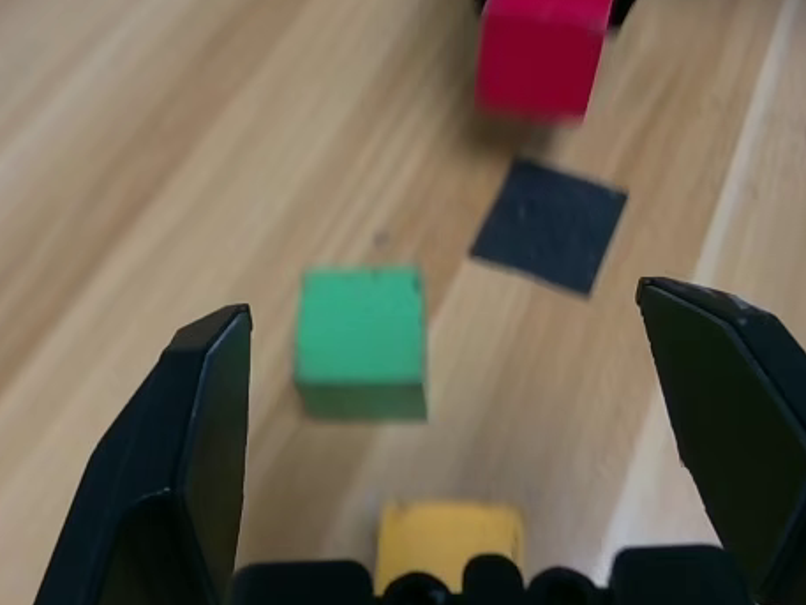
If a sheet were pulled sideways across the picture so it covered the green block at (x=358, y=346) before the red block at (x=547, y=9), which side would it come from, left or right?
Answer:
left
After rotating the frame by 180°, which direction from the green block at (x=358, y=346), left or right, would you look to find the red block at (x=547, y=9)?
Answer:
left
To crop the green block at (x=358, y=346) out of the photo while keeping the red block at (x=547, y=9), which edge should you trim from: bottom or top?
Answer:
bottom
